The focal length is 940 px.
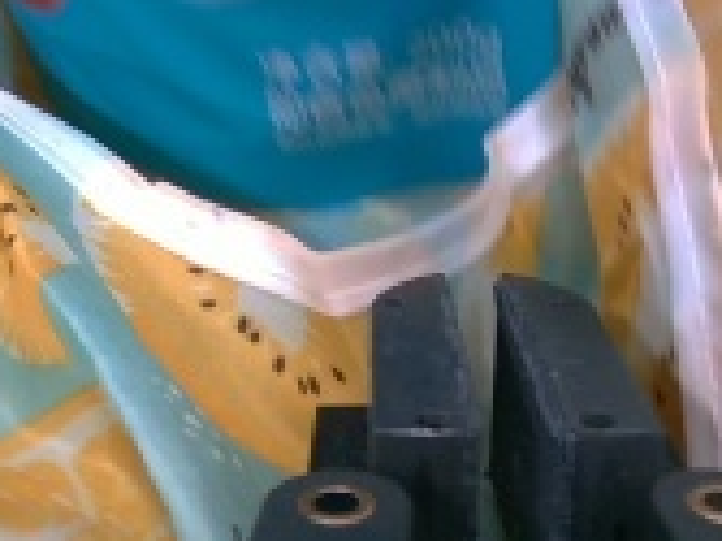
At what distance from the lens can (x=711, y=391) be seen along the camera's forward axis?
81mm

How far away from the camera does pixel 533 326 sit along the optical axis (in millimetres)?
87

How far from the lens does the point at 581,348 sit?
0.274 feet

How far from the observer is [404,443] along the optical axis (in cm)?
7.5

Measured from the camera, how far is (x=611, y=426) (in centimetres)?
7.2

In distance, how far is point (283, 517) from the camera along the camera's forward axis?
0.066 meters

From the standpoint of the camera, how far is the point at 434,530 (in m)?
0.075
